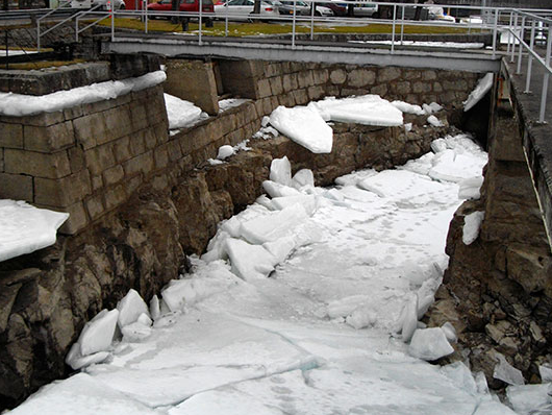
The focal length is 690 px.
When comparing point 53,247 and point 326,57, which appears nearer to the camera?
point 53,247

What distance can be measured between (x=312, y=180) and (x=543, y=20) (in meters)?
11.4

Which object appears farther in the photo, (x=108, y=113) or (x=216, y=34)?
(x=216, y=34)

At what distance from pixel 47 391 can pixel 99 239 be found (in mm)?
3222

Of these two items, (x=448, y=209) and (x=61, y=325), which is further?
(x=448, y=209)

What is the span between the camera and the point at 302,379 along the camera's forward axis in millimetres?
8934

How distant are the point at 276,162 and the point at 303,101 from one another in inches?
149

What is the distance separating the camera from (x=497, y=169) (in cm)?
1126

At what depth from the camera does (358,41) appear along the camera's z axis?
2163 cm

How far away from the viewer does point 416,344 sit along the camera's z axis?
1011 cm

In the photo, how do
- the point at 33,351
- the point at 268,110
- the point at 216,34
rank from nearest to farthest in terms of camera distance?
1. the point at 33,351
2. the point at 216,34
3. the point at 268,110

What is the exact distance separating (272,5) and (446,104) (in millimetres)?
10657

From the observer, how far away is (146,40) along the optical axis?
44.0 ft

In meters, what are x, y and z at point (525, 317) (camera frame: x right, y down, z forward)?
(3.63, 1.60, 10.30)

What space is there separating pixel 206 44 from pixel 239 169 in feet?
12.4

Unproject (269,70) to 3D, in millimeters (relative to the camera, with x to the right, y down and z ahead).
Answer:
(-191, -3827, 19284)

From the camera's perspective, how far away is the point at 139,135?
43.0 ft

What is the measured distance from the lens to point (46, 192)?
10375 mm

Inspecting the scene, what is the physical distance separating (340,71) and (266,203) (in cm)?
702

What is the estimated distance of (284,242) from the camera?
1454cm

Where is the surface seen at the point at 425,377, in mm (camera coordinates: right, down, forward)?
(1953, 2225, 9243)

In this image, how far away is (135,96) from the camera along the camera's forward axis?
43.2 ft

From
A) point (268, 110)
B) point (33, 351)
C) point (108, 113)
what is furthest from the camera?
point (268, 110)
